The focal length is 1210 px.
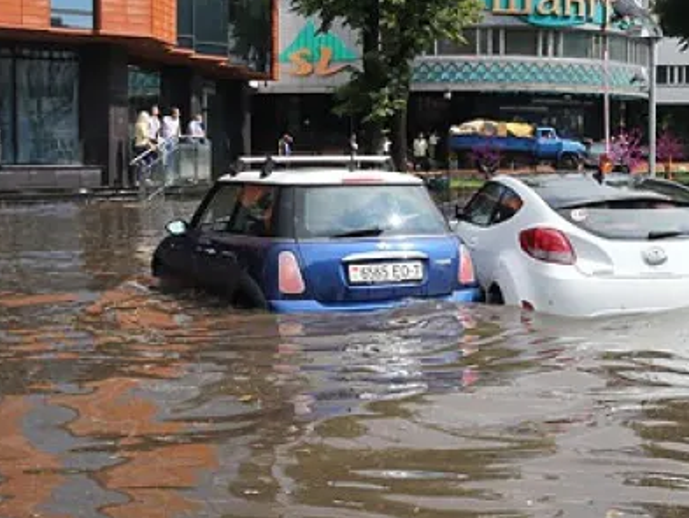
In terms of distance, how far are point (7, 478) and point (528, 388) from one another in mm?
2847

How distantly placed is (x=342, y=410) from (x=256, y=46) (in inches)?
1325

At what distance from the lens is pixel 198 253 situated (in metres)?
9.81

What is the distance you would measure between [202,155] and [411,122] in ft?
98.9

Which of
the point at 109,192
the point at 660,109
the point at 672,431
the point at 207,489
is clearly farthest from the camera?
the point at 660,109

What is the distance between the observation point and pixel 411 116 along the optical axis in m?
58.4

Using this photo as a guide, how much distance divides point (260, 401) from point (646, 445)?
199cm

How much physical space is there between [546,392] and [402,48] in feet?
65.2

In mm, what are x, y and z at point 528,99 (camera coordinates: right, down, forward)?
(8834, -7663, 57767)

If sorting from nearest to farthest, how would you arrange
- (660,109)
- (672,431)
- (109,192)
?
1. (672,431)
2. (109,192)
3. (660,109)

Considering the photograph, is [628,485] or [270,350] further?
[270,350]

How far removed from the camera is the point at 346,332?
8067mm

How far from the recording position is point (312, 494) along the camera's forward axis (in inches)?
184

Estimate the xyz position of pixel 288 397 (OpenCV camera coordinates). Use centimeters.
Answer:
(-29, 72, 633)

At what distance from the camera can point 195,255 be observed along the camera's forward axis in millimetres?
9897

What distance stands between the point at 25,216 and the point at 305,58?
129ft

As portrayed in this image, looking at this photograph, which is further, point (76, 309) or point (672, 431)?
point (76, 309)

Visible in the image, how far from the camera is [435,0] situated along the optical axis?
24830 mm

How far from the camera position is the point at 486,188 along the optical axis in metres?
10.2

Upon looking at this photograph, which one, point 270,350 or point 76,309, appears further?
point 76,309

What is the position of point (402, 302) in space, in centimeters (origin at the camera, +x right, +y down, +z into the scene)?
(42, 32, 876)

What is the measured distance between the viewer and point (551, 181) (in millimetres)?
9362

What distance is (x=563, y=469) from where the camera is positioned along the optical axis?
4.96 m
